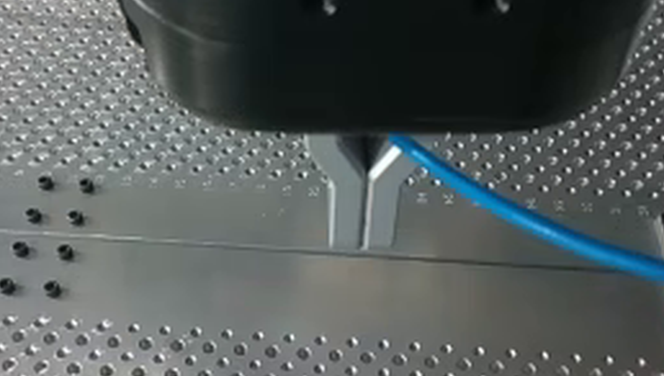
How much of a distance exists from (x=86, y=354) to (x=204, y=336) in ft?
0.241

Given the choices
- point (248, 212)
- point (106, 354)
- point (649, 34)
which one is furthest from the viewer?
point (649, 34)

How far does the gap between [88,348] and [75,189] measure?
0.135m

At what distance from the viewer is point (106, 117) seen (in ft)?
2.028

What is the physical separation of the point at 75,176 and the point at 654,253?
0.420 m

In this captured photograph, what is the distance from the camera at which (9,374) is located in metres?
0.471

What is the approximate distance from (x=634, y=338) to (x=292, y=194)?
0.250 meters

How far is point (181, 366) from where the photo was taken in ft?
1.577

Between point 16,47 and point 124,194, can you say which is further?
point 16,47

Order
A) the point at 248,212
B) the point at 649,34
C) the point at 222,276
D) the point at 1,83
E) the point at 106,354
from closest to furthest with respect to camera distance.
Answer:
the point at 106,354 → the point at 222,276 → the point at 248,212 → the point at 1,83 → the point at 649,34

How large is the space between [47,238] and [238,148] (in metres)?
0.156

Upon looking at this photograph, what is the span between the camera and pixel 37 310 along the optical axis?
0.501m

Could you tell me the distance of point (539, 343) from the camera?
505mm

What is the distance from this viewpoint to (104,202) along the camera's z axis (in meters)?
0.562

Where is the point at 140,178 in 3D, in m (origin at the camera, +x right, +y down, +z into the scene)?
(-0.143, -0.007, 0.578)

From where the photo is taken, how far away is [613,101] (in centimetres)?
65.7

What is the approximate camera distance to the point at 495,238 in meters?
0.558

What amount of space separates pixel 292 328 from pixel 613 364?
0.666 ft

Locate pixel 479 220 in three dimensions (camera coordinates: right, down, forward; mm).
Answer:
(107, 23, 568)

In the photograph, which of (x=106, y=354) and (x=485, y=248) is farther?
(x=485, y=248)

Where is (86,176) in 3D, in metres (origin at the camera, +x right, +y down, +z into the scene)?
(-0.183, -0.009, 0.576)

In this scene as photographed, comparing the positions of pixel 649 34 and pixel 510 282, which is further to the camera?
pixel 649 34

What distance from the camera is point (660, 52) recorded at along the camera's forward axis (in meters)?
0.700
